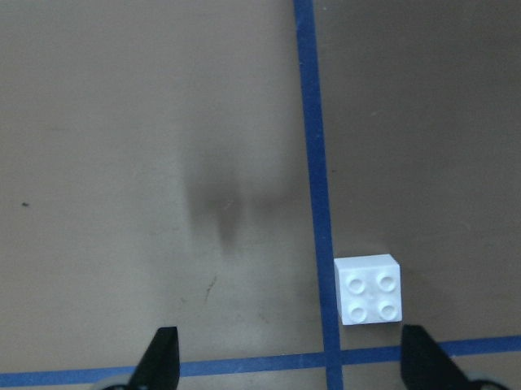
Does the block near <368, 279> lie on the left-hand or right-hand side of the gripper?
right
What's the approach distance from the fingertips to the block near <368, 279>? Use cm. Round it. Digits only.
4
